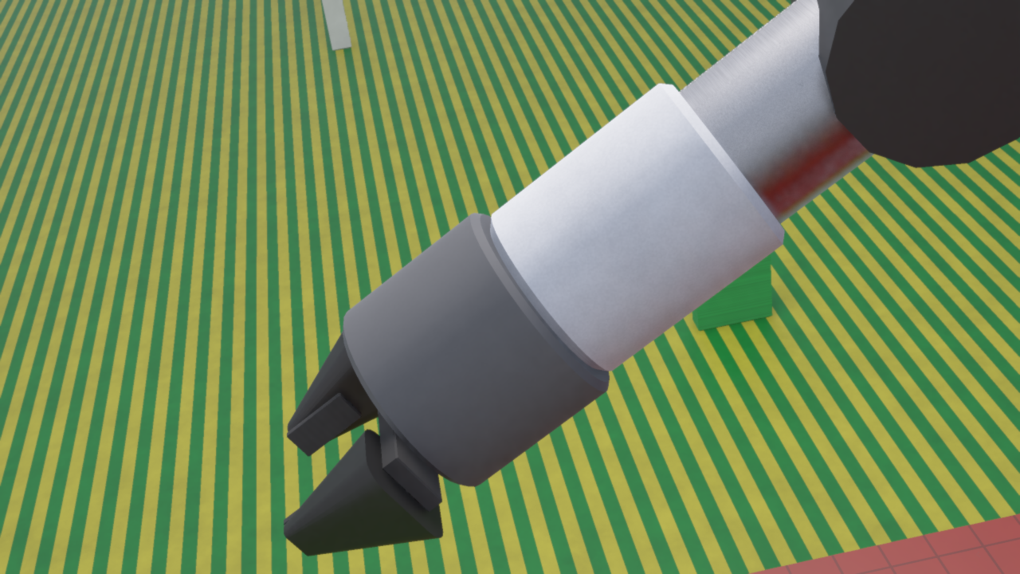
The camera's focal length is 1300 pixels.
Between point (404, 143) and point (757, 73), the object deeper in the scene is point (404, 143).
Along the camera's viewing axis, point (73, 261) is 258.1 cm out.
In terms of distance to the camera, between point (837, 28) and point (96, 362) the larger belongs to point (96, 362).
Point (461, 280) appears at a camera distance of 38.7 cm.
